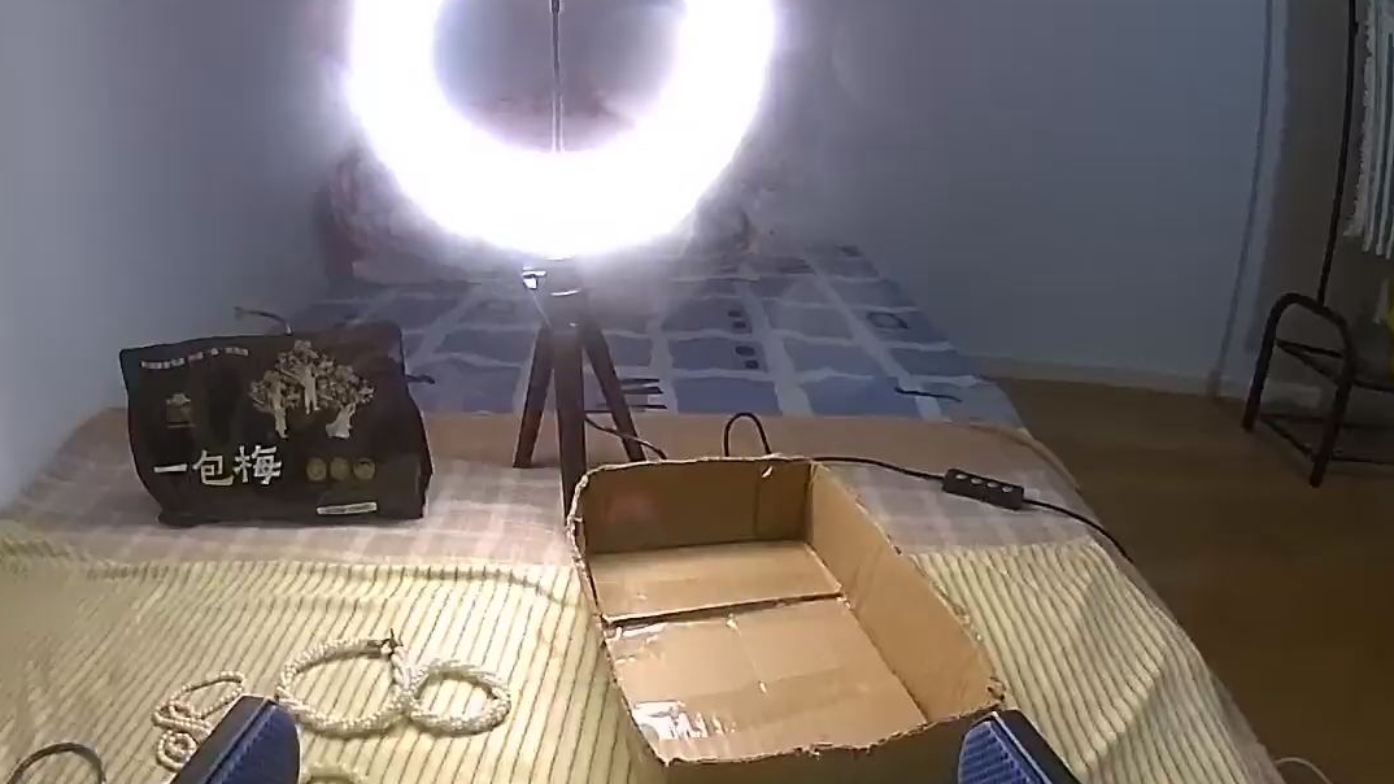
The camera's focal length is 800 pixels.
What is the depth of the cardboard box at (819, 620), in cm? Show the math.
True size ≈ 18.4 cm
Opposite edges: (613, 666), (938, 595)
Apparent size = √((938 − 613)² + (666 − 595)²) = 333 px
Distance = focal length × true size ÷ apparent size = 800 × 18.4 ÷ 333 = 44.2 cm
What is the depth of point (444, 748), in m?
0.384
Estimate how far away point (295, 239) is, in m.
1.207
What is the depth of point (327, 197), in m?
1.273
